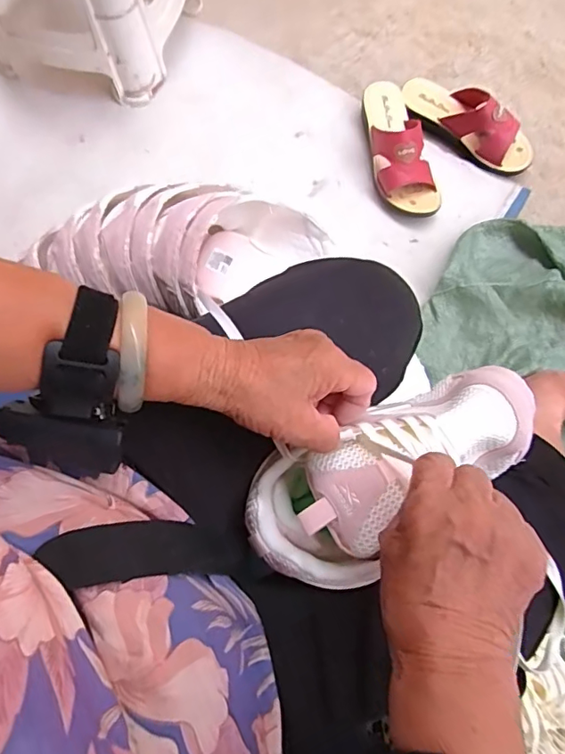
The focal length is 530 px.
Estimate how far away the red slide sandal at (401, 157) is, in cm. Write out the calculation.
Edge pixels: (378, 81), (416, 216)
True size ≈ 21.4 cm
Size in the image = √((416 − 378)² + (216 − 81)²) = 140 px
Distance = focal length × true size ÷ size in the image = 530 × 21.4 ÷ 140 = 81.0 cm
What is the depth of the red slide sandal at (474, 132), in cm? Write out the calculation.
Edge pixels: (408, 80), (528, 167)
True size ≈ 22.9 cm
Size in the image = √((528 − 408)² + (167 − 80)²) = 148 px
Distance = focal length × true size ÷ size in the image = 530 × 22.9 ÷ 148 = 82.0 cm
